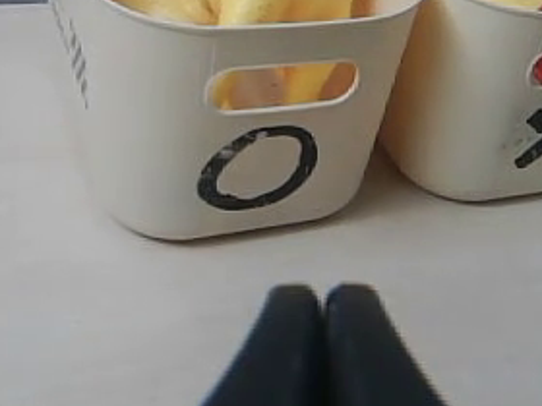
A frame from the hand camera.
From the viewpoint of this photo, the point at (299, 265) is 52 centimetres away.
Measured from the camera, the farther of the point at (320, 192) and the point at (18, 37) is the point at (18, 37).
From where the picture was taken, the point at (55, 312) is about 48 centimetres away.
